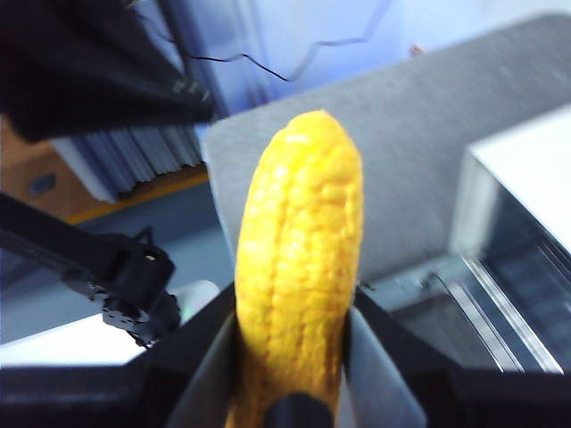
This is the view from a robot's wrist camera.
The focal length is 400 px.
* **range point (326, 267) to the oven at (517, 178):** 29 cm.
* **the yellow corn at (299, 249) camera range:** 10 cm.
* **sensor-to-oven at (517, 178) distance:** 33 cm.
* **point (39, 308) vs point (278, 189) depth delta:** 124 cm.
* **depth of point (197, 210):** 165 cm.
